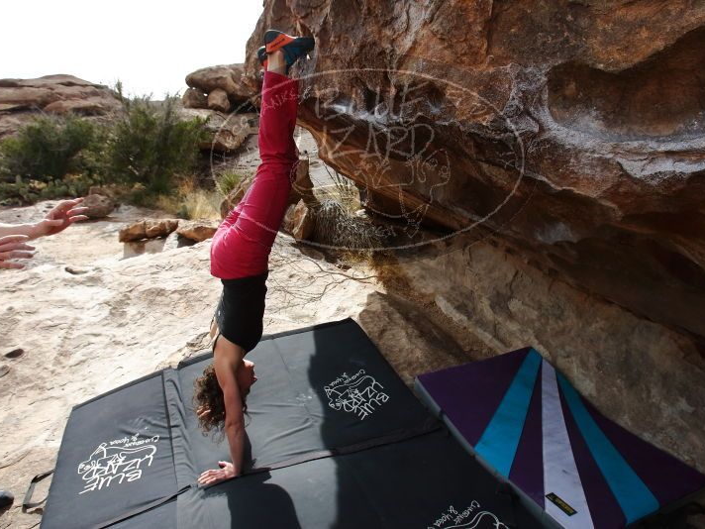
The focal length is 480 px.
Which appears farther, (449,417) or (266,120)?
(449,417)

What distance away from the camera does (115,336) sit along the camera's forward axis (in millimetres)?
3934

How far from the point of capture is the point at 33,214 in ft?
27.9

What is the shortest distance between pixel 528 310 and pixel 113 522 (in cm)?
262

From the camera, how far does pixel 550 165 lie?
171 cm

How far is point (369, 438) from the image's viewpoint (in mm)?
2666

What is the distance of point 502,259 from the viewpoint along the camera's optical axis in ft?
11.3

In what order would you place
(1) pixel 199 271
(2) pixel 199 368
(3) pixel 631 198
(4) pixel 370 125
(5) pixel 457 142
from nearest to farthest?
(3) pixel 631 198
(5) pixel 457 142
(4) pixel 370 125
(2) pixel 199 368
(1) pixel 199 271

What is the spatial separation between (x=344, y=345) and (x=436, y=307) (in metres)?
0.90

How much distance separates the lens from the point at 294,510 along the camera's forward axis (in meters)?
2.26

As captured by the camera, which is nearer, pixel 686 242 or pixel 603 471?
pixel 686 242

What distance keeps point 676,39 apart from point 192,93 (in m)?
12.6

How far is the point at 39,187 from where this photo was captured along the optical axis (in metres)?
9.78

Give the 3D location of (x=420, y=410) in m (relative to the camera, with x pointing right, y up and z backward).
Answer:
(0.40, -0.86, -2.83)

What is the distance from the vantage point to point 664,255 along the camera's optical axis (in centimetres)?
194

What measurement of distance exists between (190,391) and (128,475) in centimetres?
62

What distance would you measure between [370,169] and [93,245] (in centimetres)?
539

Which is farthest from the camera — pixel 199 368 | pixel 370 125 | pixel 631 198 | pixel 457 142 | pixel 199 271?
pixel 199 271

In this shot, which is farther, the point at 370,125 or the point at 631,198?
the point at 370,125

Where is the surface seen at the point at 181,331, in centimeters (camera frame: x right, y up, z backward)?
(-135, -53, -387)

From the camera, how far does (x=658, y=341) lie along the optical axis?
8.31 ft

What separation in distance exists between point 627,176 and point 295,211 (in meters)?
4.58

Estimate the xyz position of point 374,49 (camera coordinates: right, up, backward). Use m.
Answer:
(0.10, 0.97, -2.19)
